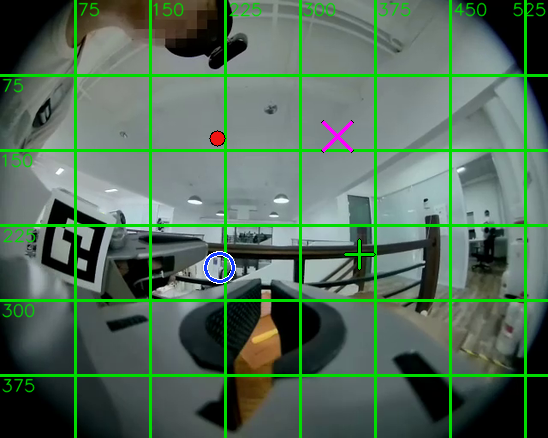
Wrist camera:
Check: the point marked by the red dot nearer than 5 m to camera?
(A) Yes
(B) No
A
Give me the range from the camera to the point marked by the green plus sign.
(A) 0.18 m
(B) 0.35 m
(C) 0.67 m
C
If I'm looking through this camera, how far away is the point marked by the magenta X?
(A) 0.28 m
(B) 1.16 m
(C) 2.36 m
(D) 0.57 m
C
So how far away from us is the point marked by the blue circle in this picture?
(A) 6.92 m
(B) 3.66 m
A
